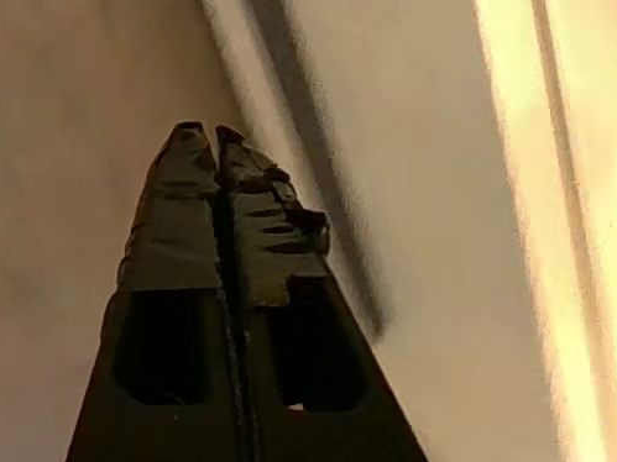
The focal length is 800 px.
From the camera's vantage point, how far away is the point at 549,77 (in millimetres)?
261

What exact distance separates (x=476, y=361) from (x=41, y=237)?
1.379 feet

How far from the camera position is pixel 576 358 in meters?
0.32

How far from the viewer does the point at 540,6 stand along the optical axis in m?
0.25

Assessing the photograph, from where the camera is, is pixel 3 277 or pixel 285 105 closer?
pixel 285 105

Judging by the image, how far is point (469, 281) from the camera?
34.4cm

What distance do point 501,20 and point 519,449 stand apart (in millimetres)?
220

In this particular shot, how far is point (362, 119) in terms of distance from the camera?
1.155 feet

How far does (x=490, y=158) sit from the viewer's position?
27.9cm

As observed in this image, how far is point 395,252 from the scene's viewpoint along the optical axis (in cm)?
40.3

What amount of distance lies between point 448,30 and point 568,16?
3.3cm

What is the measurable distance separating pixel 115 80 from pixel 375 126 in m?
0.36

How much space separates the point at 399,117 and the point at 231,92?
0.40 m

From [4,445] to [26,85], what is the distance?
0.34 m

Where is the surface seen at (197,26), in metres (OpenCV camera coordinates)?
(-0.094, -0.173, 0.662)

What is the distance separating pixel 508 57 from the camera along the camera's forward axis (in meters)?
0.25

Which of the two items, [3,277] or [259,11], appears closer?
[259,11]

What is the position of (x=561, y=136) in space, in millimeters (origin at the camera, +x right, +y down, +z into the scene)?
(78, -30, 273)

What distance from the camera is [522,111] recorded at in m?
0.26

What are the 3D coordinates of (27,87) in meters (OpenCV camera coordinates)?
(-0.228, -0.117, 0.615)
